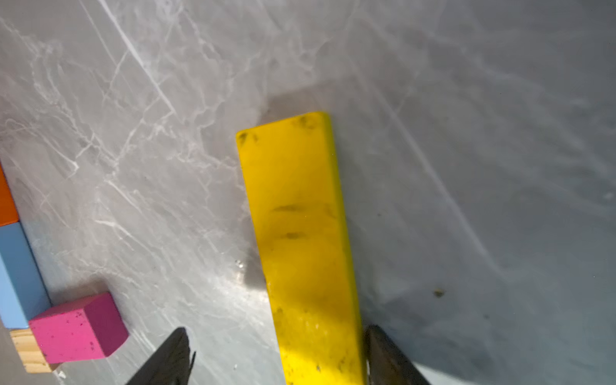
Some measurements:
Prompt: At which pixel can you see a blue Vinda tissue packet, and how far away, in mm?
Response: I don't see the blue Vinda tissue packet anywhere in the frame.

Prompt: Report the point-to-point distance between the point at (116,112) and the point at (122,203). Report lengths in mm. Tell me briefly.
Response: The distance is about 41 millimeters.

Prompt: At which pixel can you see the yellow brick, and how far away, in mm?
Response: (301,249), 84 millimeters

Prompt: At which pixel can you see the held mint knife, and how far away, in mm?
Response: I can't spot any held mint knife.

